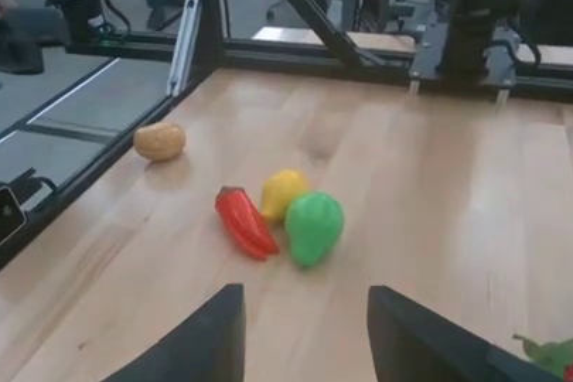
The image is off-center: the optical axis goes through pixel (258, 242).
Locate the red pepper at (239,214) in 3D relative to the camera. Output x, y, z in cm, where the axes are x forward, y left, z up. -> 40.5, 1.5, 2.1
